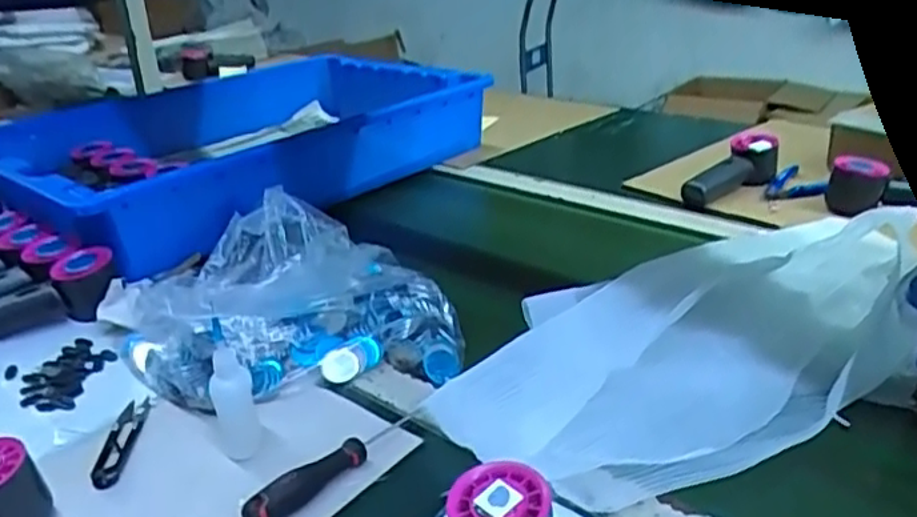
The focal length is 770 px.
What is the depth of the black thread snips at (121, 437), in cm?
56.9
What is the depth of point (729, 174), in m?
0.915
